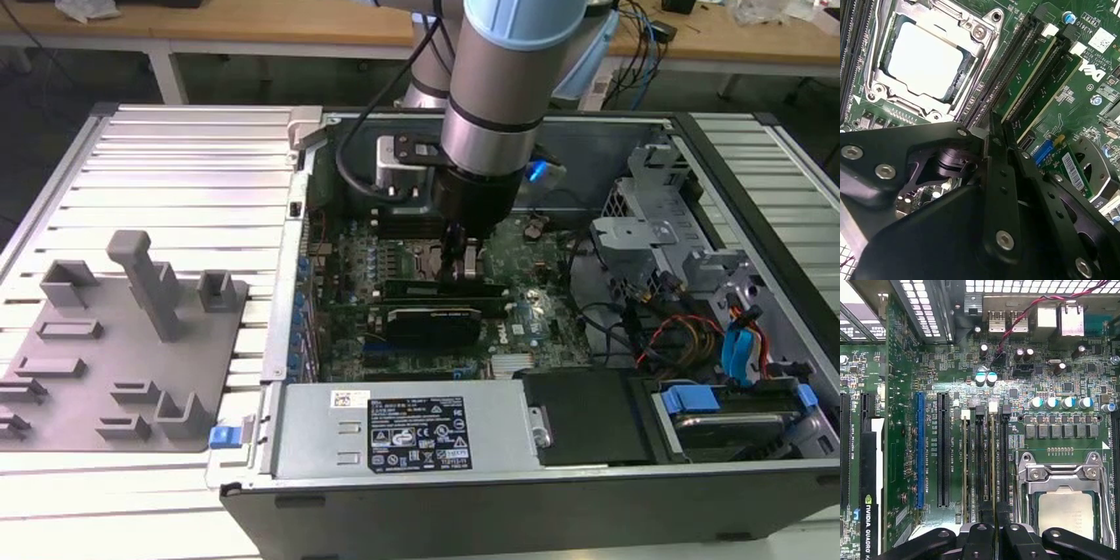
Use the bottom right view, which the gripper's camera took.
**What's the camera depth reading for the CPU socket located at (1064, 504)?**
18.0 cm

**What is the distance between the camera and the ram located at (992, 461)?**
17.3 cm

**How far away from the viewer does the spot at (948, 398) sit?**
18.9 cm

